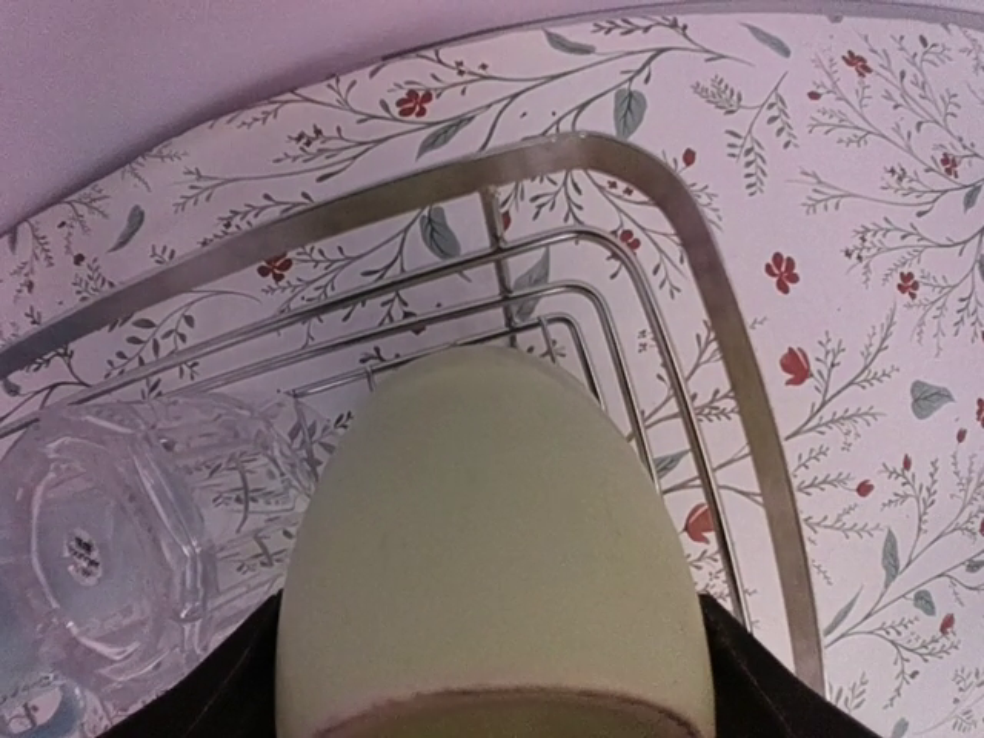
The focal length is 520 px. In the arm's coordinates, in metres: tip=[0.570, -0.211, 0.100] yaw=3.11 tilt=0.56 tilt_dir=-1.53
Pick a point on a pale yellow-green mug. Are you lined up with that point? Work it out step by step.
Pale yellow-green mug: at (489, 585)
Going straight down, the gripper lands at: (488, 627)
Gap right in the picture ≈ 0.001 m
Gap up in the picture ≈ 0.018 m
Picture right, in the arm's axes = (cos(yaw), sin(yaw)) = (cos(3.11), sin(3.11)) = (-1.000, 0.032)
Picture up, in the arm's axes = (-sin(yaw), cos(yaw)) = (-0.032, -1.000)
Move = gap right · picture right + gap up · picture up = 0.001 · (-1.000, 0.032) + 0.018 · (-0.032, -1.000) = (-0.002, -0.018) m
New position = tip + move = (0.570, -0.211) + (-0.002, -0.018) = (0.568, -0.229) m
Distance to move = √((-0.002)² + (-0.018)²) = 0.018 m
Lined up (within 0.02 m)? 0.018 < 0.02, so yes
